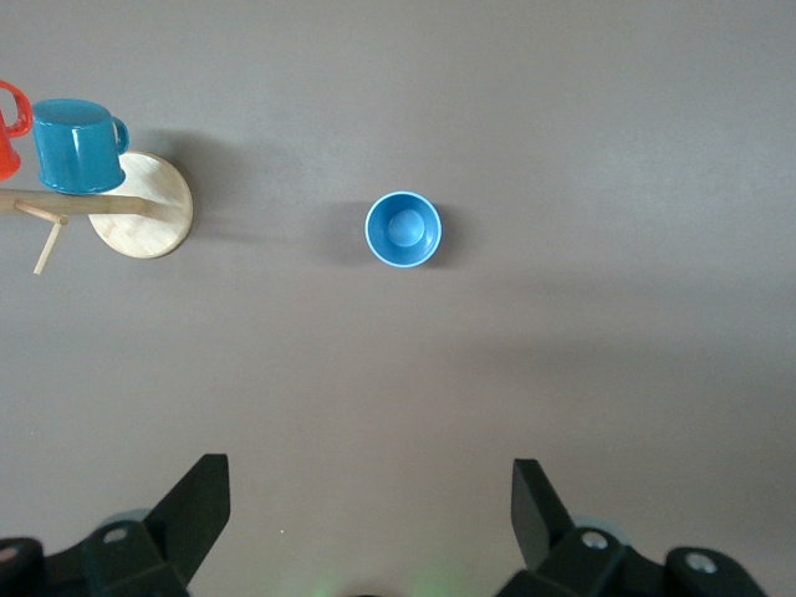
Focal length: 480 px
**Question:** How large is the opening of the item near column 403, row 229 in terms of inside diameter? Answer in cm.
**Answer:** 7.7 cm.

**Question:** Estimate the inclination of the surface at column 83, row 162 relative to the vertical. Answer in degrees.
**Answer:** 39 deg.

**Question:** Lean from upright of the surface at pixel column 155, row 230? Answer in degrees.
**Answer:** 89 deg.

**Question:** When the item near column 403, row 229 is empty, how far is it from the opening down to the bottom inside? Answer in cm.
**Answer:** 5.9 cm.

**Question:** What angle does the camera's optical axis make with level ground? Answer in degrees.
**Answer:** 80 deg.

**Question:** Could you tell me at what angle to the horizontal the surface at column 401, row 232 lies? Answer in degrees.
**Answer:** 2 deg.

